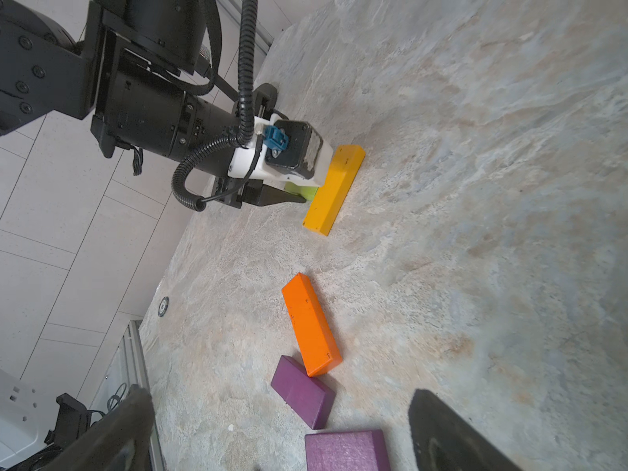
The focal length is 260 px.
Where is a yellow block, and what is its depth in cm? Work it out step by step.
Position in the image: (348, 156)
Endpoints: (313, 231), (354, 145)
Apparent size = sqrt((354 - 313)**2 + (231 - 145)**2) = 95 px
Physical size ~ 9.5 cm
Depth = focal length * physical size / apparent size = 260 * 9.5 / 95 = 26.0 cm
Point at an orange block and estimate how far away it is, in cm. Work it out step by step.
Position in the image: (317, 344)
Endpoints: (296, 275), (326, 372)
Apparent size = sqrt((326 - 296)**2 + (372 - 275)**2) = 102 px
Physical size ~ 9.0 cm
Depth = focal length * physical size / apparent size = 260 * 9.0 / 102 = 22.9 cm
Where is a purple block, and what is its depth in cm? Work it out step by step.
Position in the image: (306, 395)
Endpoints: (275, 371), (328, 414)
Apparent size = sqrt((328 - 275)**2 + (414 - 371)**2) = 68 px
Physical size ~ 6.1 cm
Depth = focal length * physical size / apparent size = 260 * 6.1 / 68 = 23.3 cm
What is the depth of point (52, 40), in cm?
17.3
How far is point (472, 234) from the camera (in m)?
0.18
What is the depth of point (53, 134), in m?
0.53
